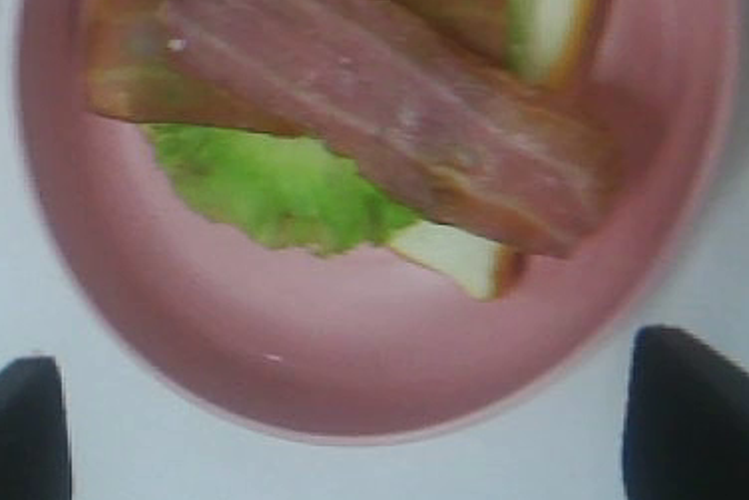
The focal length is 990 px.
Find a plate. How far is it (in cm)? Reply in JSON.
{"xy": [287, 371], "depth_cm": 29.1}
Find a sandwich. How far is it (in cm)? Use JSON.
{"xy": [367, 70], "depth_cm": 25.5}
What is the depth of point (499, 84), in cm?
23.9
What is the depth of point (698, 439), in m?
0.099
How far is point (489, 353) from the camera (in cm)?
27.0
